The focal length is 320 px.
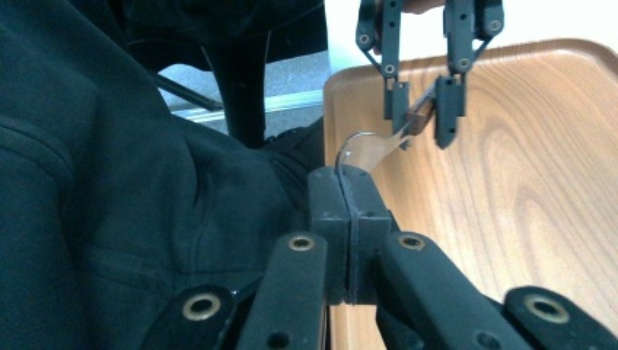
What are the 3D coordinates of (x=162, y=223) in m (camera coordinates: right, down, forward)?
(-0.106, 0.036, 0.230)

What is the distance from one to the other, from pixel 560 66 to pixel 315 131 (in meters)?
0.257

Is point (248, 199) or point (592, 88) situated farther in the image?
point (592, 88)

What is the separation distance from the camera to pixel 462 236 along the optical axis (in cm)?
21.4

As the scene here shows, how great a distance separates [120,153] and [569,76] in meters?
0.387

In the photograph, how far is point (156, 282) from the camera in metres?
0.204

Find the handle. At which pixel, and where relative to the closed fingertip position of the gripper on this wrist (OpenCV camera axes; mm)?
(417, 118), offset (53, -38, 68)

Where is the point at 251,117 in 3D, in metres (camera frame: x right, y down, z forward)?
(-0.095, -0.095, 0.527)

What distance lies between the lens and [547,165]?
0.236 metres

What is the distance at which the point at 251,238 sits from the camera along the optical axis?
225 millimetres

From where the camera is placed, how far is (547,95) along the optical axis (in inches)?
10.99

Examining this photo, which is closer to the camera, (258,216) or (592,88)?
(258,216)

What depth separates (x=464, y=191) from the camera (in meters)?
0.235

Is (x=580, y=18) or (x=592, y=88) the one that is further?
(x=580, y=18)

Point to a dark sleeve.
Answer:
(110, 181)

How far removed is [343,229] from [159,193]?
0.200 meters

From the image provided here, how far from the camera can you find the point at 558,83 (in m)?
0.286

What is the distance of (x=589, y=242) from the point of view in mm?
197

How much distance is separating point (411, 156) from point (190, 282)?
19.3 cm
